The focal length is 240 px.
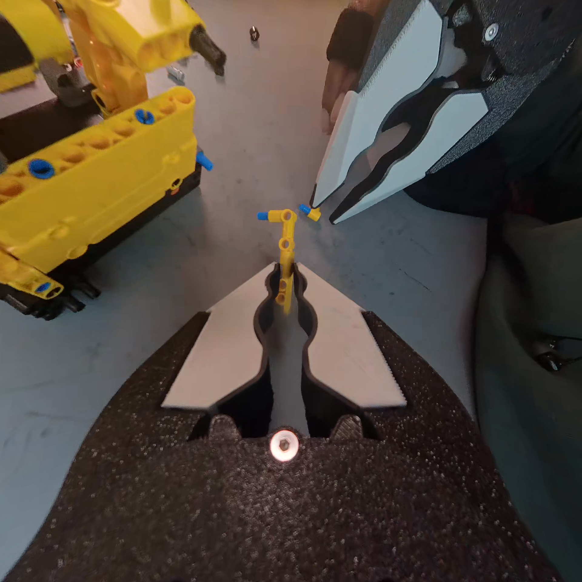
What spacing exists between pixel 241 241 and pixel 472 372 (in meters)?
0.23

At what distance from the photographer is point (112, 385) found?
114mm

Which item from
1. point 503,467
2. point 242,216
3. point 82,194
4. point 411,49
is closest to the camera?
point 82,194

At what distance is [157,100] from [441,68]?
153mm

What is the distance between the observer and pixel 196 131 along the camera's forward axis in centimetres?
16.3

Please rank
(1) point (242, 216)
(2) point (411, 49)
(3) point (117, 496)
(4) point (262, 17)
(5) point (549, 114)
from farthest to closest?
(5) point (549, 114)
(4) point (262, 17)
(1) point (242, 216)
(2) point (411, 49)
(3) point (117, 496)

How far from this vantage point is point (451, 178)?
240 mm

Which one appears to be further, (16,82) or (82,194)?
(82,194)

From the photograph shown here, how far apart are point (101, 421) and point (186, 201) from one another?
0.12m

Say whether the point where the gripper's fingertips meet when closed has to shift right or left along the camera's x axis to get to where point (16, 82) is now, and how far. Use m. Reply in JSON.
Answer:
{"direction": "left", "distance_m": 0.058}

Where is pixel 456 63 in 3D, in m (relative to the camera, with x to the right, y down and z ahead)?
(0.091, -0.125, 0.133)

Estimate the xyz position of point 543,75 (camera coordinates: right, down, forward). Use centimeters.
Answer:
(13.2, -11.2, 12.7)

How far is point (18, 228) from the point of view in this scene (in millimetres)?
65

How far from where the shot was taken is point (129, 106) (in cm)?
9.9

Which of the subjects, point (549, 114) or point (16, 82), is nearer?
point (16, 82)

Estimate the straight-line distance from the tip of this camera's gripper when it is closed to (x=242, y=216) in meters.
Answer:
0.05

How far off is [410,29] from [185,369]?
171mm

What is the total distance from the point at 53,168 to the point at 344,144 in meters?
0.13

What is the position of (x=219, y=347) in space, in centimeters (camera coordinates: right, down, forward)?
(-2.4, 1.9, 8.1)

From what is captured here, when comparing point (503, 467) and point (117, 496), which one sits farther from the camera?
point (503, 467)

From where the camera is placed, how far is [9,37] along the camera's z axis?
0.04 meters

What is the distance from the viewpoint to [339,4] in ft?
0.88

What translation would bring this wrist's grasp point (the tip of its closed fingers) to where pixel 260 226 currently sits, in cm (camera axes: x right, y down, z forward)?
(-2.0, -2.9, 1.3)

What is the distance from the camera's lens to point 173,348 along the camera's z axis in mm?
80

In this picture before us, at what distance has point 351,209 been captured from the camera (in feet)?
0.55

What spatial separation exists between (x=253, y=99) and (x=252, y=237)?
0.12 meters

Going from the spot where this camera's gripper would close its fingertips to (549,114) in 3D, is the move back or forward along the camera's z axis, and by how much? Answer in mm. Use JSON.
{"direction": "forward", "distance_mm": 85}
